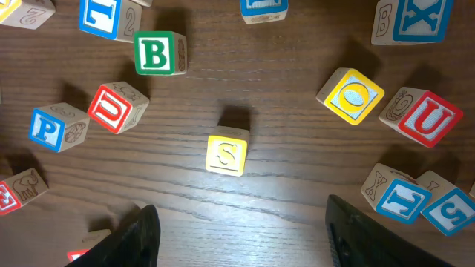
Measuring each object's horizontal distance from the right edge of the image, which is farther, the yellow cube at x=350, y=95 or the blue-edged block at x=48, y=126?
The blue-edged block.

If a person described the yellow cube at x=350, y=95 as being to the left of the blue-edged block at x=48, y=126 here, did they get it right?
No.

